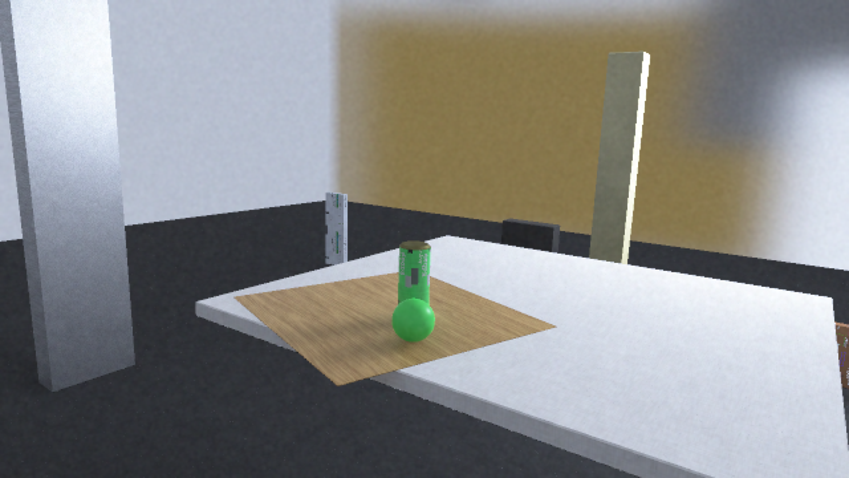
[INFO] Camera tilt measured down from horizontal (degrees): 12
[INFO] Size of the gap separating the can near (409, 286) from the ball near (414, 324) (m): 0.03
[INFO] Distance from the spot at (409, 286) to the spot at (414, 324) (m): 0.11
